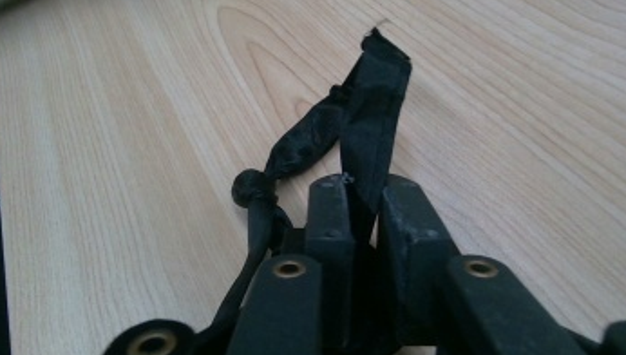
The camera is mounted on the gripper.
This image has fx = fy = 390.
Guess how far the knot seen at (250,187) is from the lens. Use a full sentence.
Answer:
The scene depth at the knot seen at (250,187) is 130 mm.
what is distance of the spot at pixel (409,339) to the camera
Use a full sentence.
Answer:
From where the picture was taken, the spot at pixel (409,339) is about 78 mm away.
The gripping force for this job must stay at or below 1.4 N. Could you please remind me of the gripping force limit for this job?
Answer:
The gripping force limit is 1.4 N.
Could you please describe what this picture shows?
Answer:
A knotted strip of black fabric extends from between black gripper jaws above a light wood-grain surface, with brass-coloured eyelets visible on the black parts nearby.
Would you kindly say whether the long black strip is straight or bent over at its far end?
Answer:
Bent over
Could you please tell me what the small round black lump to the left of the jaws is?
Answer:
A knot
